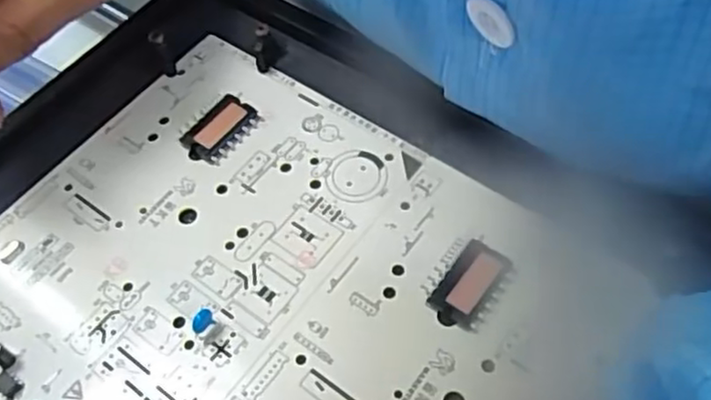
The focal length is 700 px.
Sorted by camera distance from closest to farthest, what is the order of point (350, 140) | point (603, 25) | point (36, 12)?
1. point (603, 25)
2. point (36, 12)
3. point (350, 140)

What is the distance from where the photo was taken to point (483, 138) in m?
0.309

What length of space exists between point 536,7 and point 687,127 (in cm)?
6.4

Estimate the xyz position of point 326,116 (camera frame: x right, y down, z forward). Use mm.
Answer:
(-13, -38, 317)

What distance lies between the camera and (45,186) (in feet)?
1.001

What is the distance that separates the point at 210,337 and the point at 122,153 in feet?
0.331

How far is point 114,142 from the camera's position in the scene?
316 millimetres

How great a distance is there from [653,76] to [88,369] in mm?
220

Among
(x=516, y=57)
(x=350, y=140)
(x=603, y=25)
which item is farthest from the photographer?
(x=350, y=140)

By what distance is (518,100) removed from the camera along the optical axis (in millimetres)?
244

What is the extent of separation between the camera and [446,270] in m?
0.272

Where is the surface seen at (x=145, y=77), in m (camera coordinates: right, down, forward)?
(-0.100, -0.059, 0.333)

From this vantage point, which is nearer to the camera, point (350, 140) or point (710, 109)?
point (710, 109)

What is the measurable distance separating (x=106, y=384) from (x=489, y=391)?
139 millimetres

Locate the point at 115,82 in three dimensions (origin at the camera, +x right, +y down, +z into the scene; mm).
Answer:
(-114, -56, 331)

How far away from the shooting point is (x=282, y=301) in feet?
0.883

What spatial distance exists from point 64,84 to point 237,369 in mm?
166

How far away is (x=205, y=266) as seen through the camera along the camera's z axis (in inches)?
10.99

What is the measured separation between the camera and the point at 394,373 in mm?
251

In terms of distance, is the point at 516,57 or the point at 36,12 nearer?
the point at 516,57

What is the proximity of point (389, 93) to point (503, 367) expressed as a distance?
0.140 metres

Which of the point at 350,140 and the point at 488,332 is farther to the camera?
the point at 350,140

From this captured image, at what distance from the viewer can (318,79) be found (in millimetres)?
337
